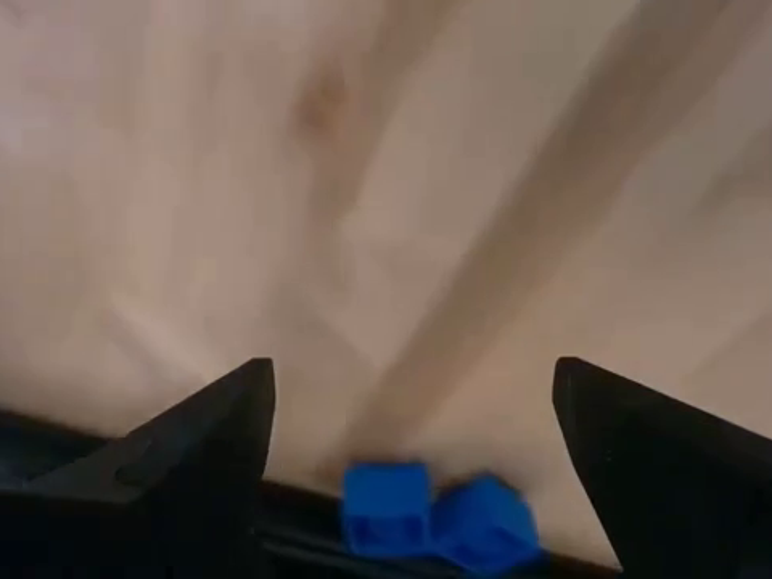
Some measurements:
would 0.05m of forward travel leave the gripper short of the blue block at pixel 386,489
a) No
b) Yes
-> b
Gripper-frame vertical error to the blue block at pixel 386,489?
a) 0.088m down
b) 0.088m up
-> a
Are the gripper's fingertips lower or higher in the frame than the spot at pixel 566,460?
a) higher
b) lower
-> a
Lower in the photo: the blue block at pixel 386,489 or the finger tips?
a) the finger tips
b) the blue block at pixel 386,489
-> b
